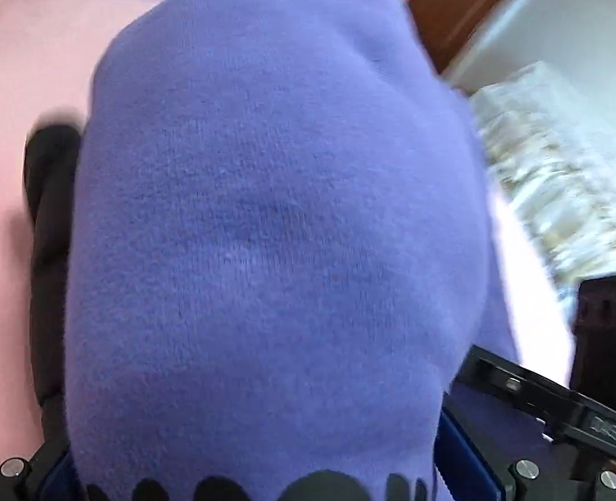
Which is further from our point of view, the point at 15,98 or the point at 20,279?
the point at 15,98

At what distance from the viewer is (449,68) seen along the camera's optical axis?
2.411 m

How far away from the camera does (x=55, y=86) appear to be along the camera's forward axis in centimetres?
39.0

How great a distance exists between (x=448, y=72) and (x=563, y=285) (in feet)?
6.641

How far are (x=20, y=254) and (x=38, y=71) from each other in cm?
39.6

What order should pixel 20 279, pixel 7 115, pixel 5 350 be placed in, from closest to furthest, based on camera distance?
pixel 5 350, pixel 20 279, pixel 7 115

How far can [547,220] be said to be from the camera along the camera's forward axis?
3.989 feet

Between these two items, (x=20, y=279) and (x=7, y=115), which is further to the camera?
(x=7, y=115)

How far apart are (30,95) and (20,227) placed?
0.928 feet

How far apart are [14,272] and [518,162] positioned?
5.565ft

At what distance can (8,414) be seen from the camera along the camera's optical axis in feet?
0.529

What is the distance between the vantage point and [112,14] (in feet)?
1.946

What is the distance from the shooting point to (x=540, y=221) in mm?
1240

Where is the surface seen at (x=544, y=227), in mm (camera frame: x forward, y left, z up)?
(1222, -1000, 132)

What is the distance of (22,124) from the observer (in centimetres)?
32.6

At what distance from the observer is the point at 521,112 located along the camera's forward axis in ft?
4.560

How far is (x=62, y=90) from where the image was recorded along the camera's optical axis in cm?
39.3

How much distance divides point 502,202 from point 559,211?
48.7 cm

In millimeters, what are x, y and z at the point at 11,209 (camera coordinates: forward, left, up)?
(244, 280, 51)

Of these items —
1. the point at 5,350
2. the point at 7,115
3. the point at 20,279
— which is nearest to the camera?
the point at 5,350

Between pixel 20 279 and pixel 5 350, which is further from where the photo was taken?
pixel 20 279

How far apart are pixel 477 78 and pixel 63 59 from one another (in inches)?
103.26

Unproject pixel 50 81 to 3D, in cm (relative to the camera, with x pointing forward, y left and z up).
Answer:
(39.0, 38.9, 28.7)
